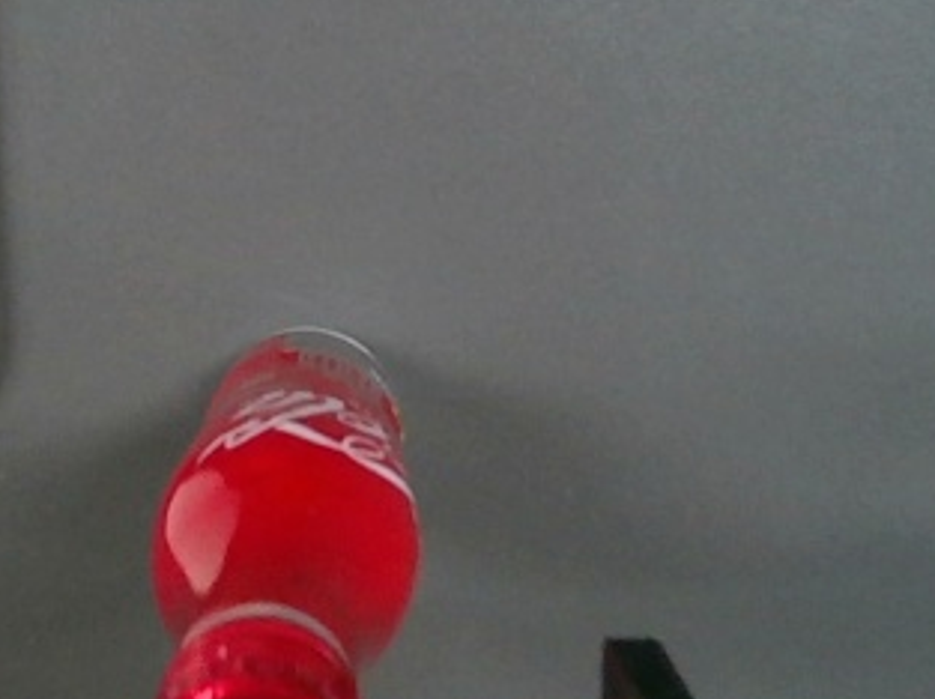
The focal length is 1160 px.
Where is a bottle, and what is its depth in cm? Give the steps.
Location: (285, 527)
Endpoints: (155, 592), (412, 599)
Apparent span = sqrt((412 - 155)**2 + (599 - 592)**2) = 257 px
Actual span ~ 4.6 cm
Distance = focal length * actual span / apparent span = 1160 * 4.6 / 257 = 20.8 cm
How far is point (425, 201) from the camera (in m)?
0.321
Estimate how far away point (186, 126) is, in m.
0.319
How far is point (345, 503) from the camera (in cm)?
20.3
